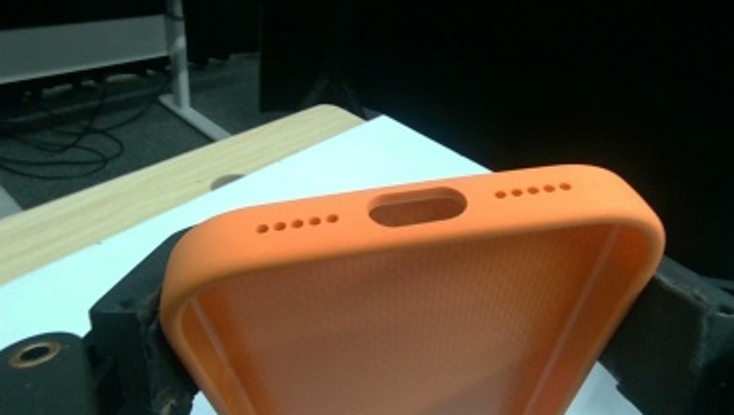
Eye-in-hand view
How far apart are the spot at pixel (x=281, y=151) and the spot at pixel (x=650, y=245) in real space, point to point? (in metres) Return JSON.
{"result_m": 0.502}
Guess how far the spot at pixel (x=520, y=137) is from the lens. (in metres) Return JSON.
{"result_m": 1.164}
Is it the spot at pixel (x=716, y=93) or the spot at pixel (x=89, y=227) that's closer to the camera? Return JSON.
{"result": "spot at pixel (x=89, y=227)"}
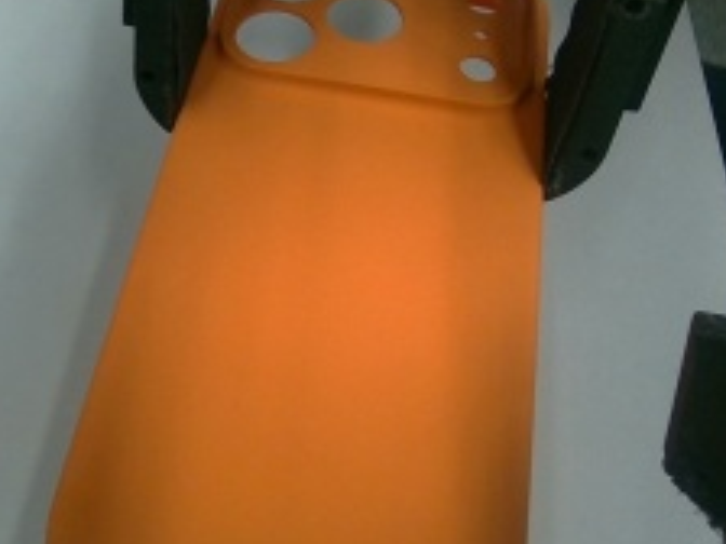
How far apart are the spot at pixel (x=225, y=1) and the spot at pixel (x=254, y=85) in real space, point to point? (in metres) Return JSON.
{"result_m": 0.026}
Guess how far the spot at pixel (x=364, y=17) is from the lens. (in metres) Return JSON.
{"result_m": 0.248}
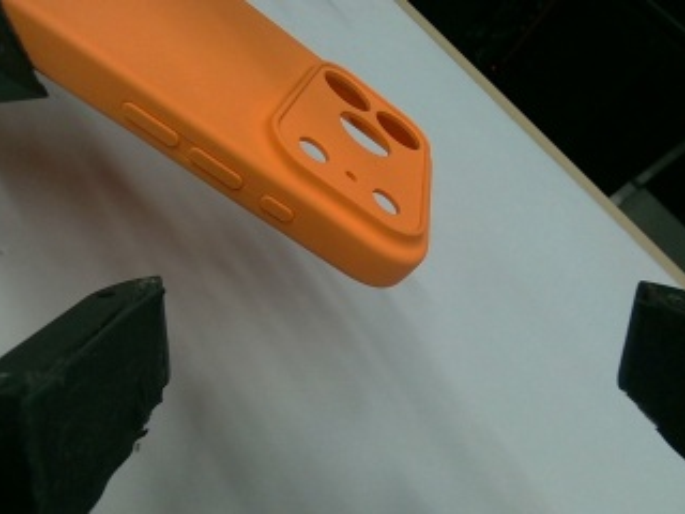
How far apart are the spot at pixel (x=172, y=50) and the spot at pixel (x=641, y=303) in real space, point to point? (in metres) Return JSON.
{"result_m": 0.099}
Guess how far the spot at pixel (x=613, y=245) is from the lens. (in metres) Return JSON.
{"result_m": 0.333}
